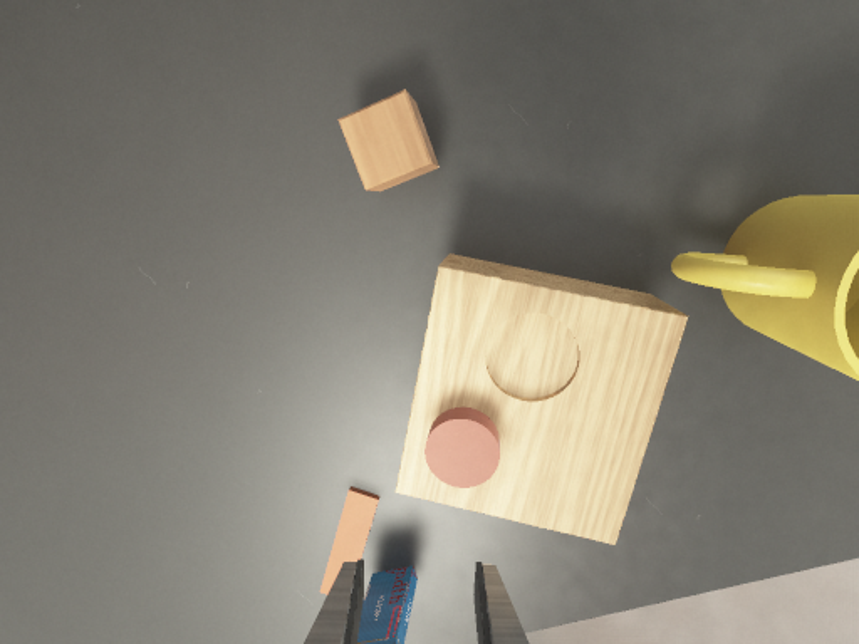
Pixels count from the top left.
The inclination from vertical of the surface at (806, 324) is 0°.
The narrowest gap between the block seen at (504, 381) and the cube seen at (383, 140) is 0.042m.
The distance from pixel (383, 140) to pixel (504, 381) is 0.119m.
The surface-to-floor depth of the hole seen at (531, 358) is 0.004m.
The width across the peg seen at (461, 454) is 0.032m.
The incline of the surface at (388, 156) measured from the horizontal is 0°.
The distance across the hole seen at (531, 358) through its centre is 0.040m.
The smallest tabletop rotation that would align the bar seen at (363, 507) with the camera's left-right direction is 74°.
